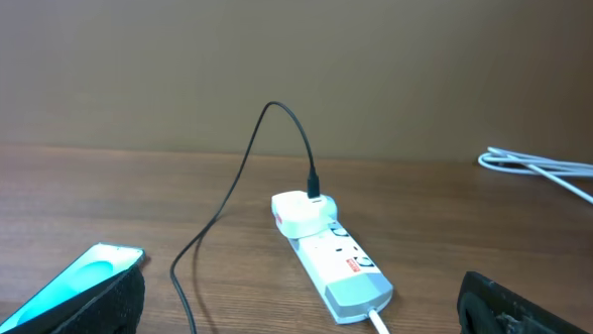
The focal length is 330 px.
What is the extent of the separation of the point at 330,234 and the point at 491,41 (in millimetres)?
444

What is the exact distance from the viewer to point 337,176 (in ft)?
1.90

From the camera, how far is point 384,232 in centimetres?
43.2

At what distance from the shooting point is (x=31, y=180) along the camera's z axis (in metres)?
0.55

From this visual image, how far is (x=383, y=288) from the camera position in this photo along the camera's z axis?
0.31m

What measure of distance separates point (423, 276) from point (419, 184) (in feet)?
0.75

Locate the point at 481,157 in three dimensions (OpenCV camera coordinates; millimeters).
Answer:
(360, -18, 627)

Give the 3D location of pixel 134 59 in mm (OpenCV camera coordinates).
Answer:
(-295, -197, 597)

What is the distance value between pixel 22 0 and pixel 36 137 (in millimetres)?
263

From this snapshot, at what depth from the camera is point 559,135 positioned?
0.61m

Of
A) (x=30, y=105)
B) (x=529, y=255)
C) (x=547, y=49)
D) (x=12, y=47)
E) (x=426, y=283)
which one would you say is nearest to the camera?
(x=426, y=283)

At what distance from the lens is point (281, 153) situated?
0.66 m

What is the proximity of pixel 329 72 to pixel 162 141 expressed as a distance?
360 millimetres

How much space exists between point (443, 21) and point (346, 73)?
0.584 ft

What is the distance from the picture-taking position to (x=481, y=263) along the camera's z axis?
380 millimetres

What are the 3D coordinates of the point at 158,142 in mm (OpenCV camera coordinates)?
(-280, -49, 669)

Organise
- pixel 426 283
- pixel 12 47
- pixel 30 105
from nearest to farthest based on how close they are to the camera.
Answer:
1. pixel 426 283
2. pixel 12 47
3. pixel 30 105

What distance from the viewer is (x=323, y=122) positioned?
24.72 inches

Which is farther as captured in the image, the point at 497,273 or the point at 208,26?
the point at 208,26

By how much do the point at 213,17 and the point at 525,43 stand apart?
1.751ft

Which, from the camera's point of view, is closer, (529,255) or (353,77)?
(529,255)

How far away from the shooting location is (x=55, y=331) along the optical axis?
0.206 ft

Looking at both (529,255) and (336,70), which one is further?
(336,70)
